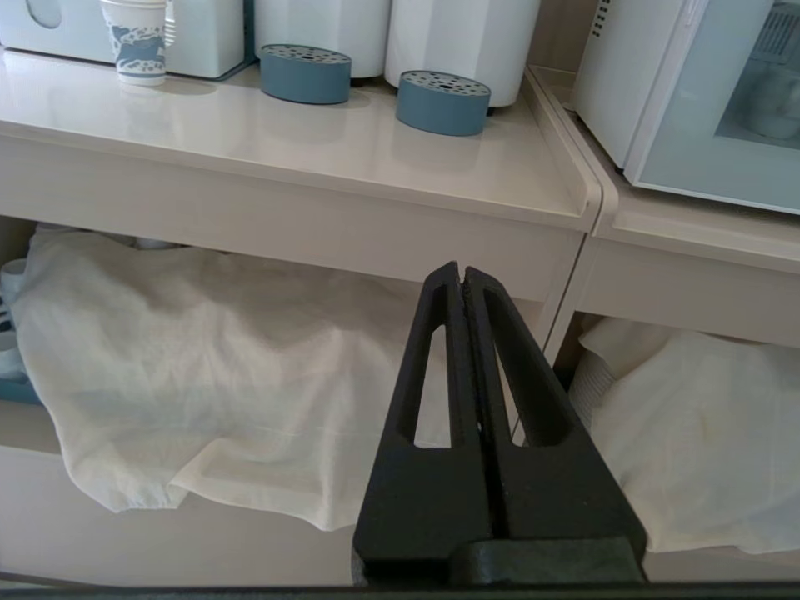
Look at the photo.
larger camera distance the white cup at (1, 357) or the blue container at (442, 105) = the white cup
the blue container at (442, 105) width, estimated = 11.3 centimeters
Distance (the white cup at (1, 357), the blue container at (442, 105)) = 75.2 centimeters
